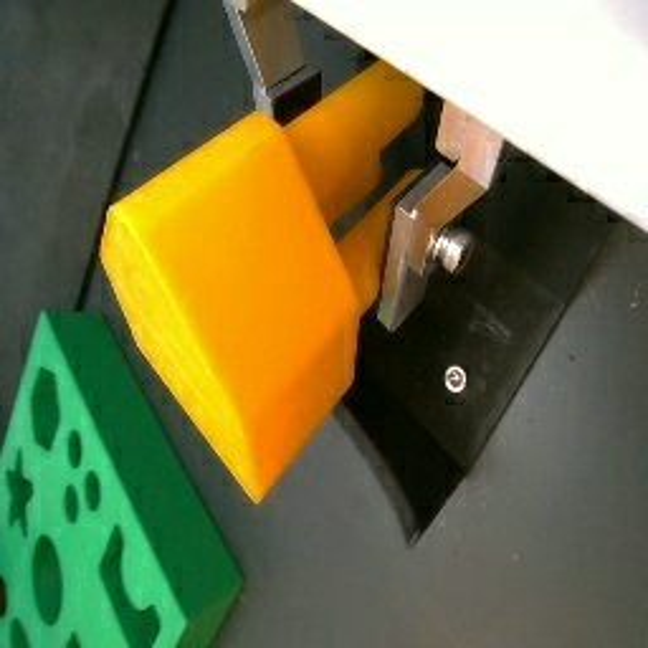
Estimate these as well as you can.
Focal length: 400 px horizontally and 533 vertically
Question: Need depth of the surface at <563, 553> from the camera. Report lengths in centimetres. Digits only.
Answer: 16.8

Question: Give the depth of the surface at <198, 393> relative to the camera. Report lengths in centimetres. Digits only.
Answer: 10.2

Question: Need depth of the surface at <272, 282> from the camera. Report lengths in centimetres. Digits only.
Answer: 9.7

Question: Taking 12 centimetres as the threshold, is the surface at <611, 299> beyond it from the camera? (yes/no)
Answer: Yes.

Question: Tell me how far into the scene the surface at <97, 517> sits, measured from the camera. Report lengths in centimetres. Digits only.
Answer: 27.4

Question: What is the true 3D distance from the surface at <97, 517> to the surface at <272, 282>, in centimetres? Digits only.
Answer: 25.2

